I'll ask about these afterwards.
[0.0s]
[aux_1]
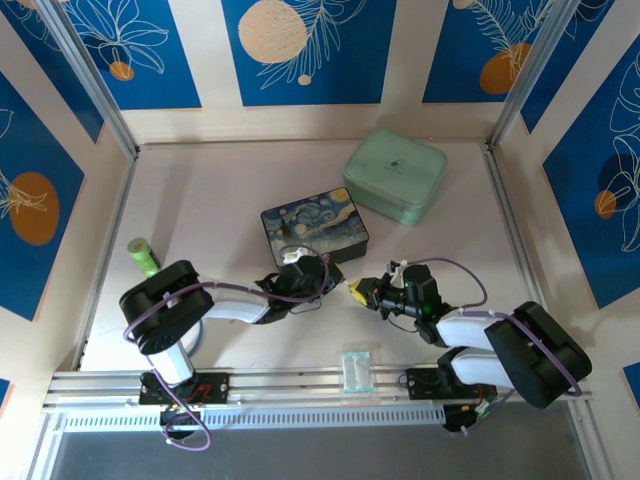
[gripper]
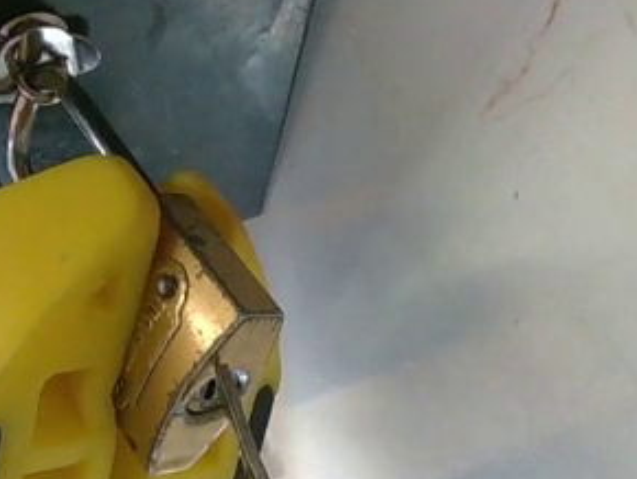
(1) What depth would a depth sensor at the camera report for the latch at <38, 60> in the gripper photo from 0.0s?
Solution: 5.5 in from the camera.
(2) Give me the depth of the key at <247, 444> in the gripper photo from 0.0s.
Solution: 4.7 in from the camera.
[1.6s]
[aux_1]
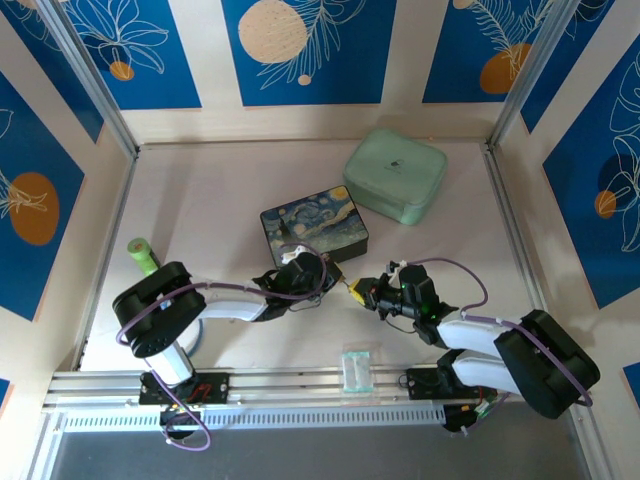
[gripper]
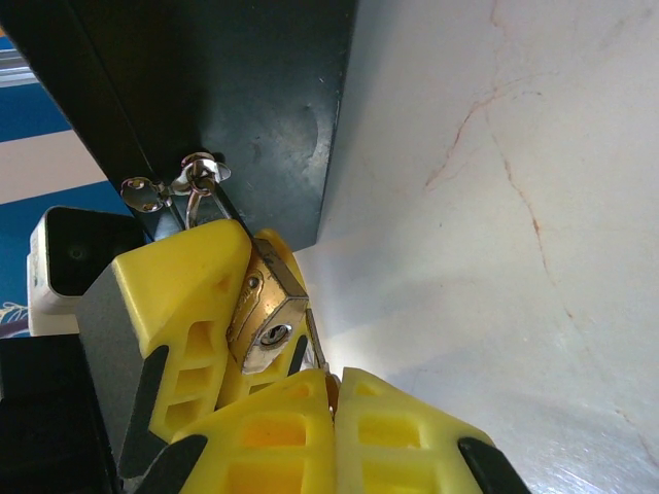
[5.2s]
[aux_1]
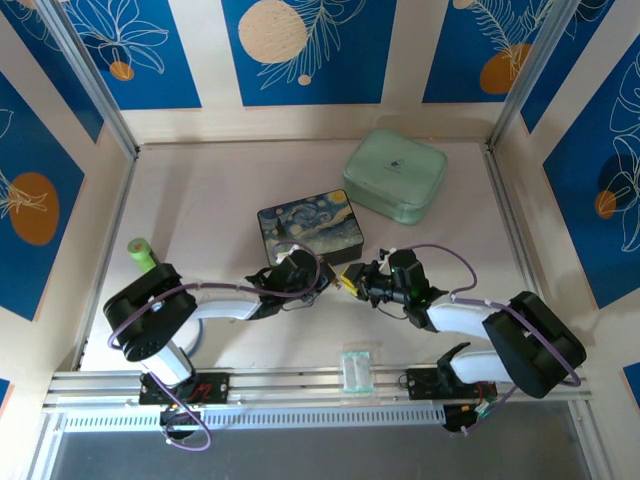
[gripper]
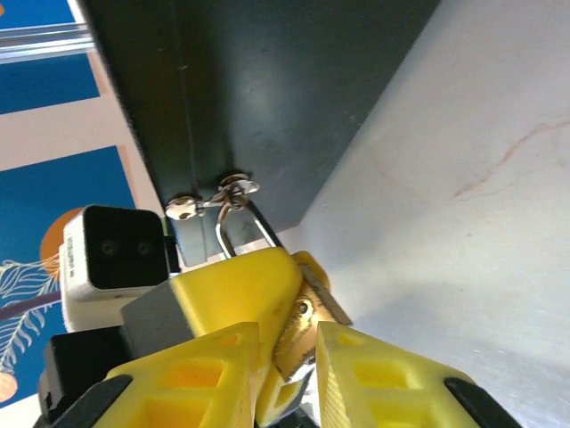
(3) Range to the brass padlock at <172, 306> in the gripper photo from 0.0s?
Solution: Roughly 4.4 in from the viewpoint.
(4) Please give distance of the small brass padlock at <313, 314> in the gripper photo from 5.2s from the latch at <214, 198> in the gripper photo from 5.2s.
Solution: approx 2.6 in
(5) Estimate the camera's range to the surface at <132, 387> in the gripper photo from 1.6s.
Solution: Roughly 3.9 in from the viewpoint.
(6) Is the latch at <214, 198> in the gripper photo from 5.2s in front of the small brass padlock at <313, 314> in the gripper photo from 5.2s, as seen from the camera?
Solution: No
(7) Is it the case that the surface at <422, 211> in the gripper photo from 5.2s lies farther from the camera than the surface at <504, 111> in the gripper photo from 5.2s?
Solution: Yes
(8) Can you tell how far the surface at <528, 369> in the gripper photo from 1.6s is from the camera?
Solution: 4.6 in or so.
